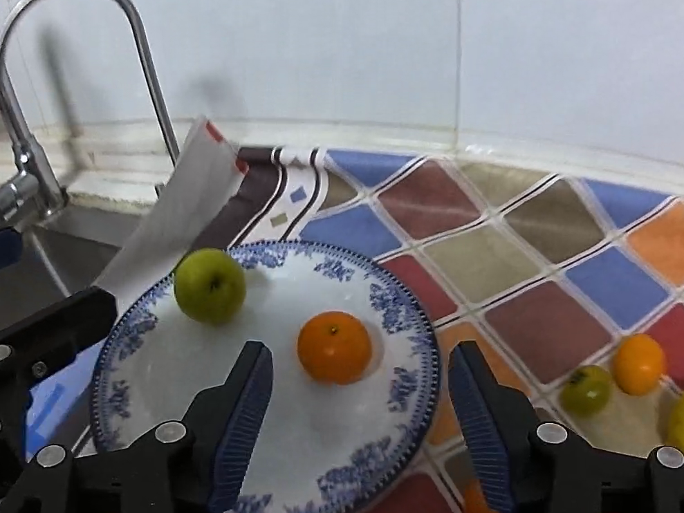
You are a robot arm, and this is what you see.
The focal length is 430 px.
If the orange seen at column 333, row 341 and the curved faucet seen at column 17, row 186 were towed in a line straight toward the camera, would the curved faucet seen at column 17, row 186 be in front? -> No
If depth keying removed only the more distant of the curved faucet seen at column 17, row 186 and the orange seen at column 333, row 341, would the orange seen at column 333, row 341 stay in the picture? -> Yes
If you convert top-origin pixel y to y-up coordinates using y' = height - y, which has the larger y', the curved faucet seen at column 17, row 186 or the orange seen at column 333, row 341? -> The curved faucet
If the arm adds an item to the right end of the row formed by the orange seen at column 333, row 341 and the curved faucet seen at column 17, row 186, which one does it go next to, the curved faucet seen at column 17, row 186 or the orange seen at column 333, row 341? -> The orange
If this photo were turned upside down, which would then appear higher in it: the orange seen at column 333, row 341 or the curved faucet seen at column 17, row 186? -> The orange
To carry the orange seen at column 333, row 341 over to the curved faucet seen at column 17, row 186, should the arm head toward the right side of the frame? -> No
